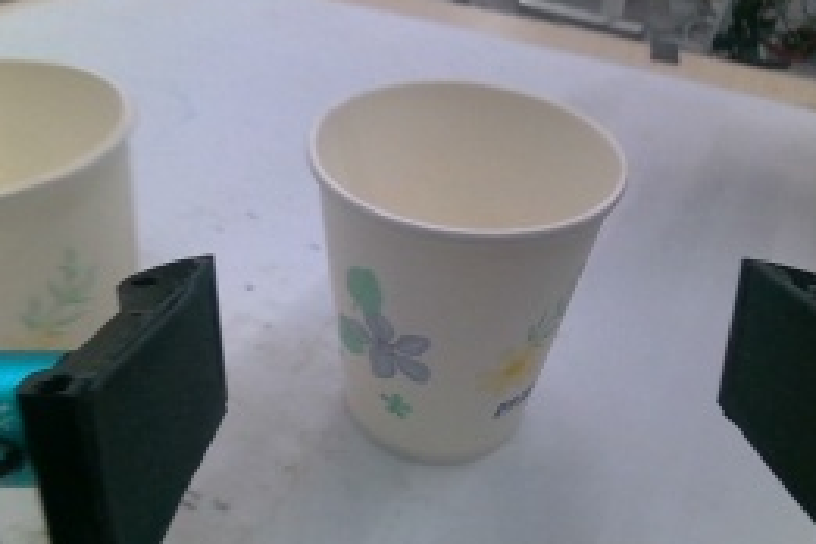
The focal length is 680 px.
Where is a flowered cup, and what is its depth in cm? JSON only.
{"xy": [461, 267], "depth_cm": 13.1}
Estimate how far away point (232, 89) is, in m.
0.362
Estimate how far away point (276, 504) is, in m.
0.170
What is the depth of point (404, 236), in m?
0.129
